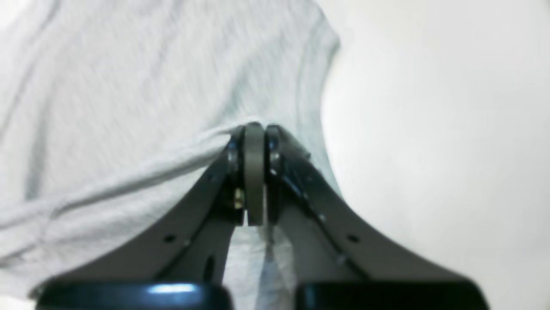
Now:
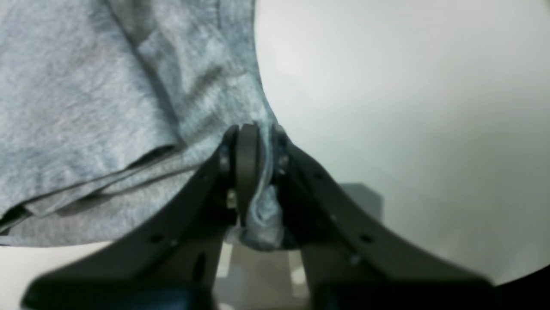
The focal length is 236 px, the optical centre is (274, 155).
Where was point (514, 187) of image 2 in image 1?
out of view
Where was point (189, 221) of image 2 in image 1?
on the gripper
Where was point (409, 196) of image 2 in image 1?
out of view
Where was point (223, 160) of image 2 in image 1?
on the gripper
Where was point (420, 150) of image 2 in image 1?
out of view
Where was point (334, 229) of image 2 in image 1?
on the gripper
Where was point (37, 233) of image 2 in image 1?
out of view
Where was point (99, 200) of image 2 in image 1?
out of view
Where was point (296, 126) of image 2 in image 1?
out of view
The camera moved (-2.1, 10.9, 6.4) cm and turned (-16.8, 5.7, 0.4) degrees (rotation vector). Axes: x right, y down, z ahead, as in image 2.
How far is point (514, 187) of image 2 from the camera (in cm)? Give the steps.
Match in image 1: out of view, so can't triangulate
Depth by eye ≈ 11.9 cm
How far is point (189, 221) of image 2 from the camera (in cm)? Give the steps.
Match in image 1: it moves with the camera, so can't triangulate
Depth by eye ≈ 6.4 cm
